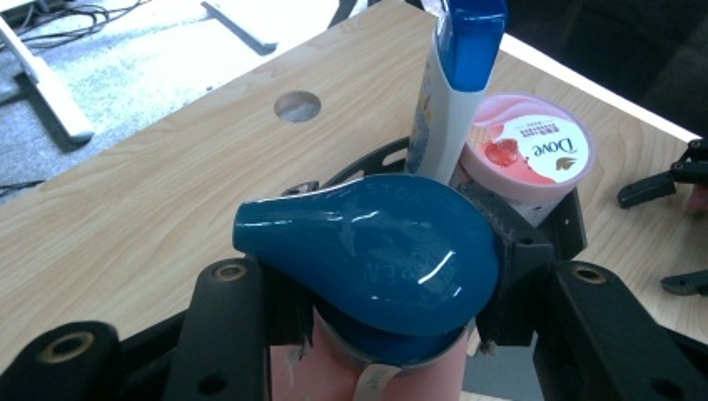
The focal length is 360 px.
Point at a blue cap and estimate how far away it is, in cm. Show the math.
Position in the image: (473, 19)
Edge pixels: (438, 45), (498, 45)
Size in pixels = 498 - 438 = 60 px
Actual size ≈ 3.2 cm
Depth = focal length · actual size / size in pixels = 360 · 3.2 / 60 = 19.2 cm
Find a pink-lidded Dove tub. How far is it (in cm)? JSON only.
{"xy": [526, 156], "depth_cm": 25.7}
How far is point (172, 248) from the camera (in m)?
0.292
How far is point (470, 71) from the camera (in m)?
0.197
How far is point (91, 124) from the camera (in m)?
1.204
